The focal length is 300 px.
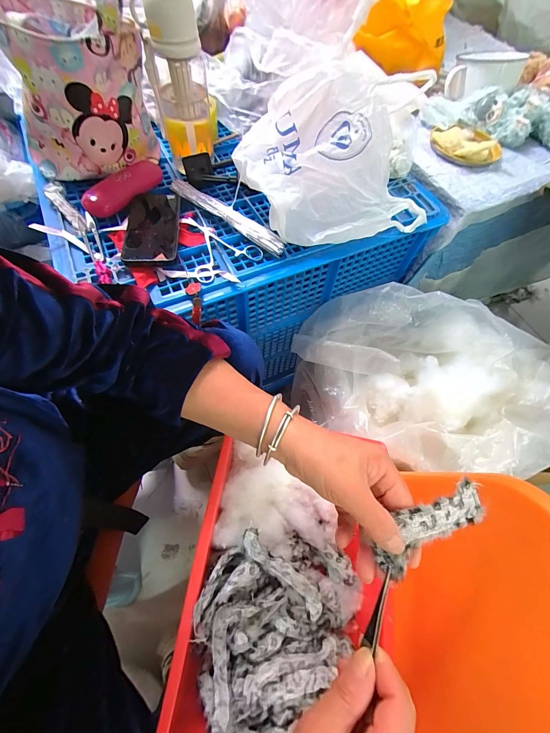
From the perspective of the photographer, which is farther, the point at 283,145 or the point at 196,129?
the point at 196,129

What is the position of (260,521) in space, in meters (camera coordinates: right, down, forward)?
(-0.020, 0.206, 0.420)

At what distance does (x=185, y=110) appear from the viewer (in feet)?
1.649

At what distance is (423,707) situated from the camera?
37.7 cm

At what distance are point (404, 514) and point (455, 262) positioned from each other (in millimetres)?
611

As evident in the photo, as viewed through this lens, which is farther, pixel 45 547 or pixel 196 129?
pixel 196 129

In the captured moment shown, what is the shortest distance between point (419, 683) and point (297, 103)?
0.776m

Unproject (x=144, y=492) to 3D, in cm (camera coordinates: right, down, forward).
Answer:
(-32.9, 31.5, 78.5)

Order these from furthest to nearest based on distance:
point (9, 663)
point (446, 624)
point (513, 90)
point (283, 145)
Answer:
point (513, 90) → point (283, 145) → point (446, 624) → point (9, 663)

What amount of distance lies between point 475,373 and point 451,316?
0.111 m

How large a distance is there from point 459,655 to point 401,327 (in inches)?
16.86

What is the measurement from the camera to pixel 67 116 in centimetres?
41.7

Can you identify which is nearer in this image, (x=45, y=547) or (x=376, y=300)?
(x=45, y=547)

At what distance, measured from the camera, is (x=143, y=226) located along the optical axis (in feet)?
1.945

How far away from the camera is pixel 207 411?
0.317 metres

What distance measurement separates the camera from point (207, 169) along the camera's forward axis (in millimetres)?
539

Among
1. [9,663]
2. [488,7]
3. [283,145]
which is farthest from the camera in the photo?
[488,7]

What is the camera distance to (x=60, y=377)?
301 millimetres

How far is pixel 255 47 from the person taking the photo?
49.5cm

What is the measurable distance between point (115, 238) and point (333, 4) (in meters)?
0.485

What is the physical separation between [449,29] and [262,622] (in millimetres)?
1559

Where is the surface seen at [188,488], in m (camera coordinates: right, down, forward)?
(-0.223, 0.309, 0.799)

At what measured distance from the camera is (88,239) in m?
0.458
